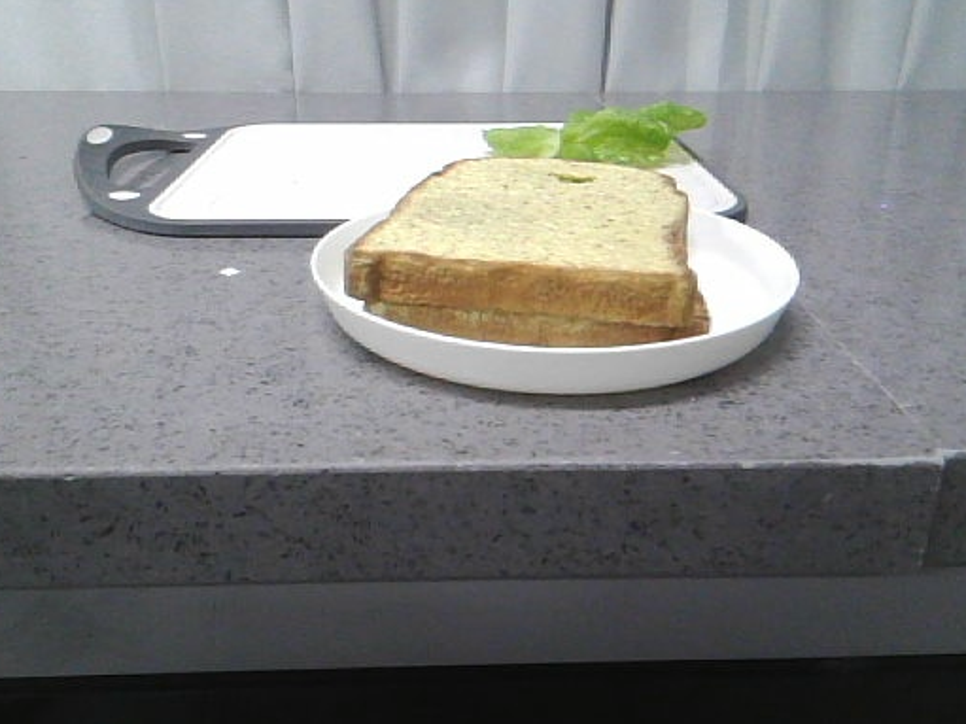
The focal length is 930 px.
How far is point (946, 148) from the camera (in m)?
0.88
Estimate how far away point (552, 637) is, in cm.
31.0
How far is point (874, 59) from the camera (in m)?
0.87
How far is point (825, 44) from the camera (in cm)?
86.0
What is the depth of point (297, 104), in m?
0.85
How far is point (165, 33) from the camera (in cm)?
82.3
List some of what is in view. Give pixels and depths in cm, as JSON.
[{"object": "green lettuce leaf", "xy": [636, 131], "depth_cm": 54.2}, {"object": "white round plate", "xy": [747, 280], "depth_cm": 37.4}]
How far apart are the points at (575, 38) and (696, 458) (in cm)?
64.2
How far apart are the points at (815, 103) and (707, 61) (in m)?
0.11
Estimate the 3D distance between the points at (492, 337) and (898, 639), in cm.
17.2
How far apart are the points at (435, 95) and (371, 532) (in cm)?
64.8
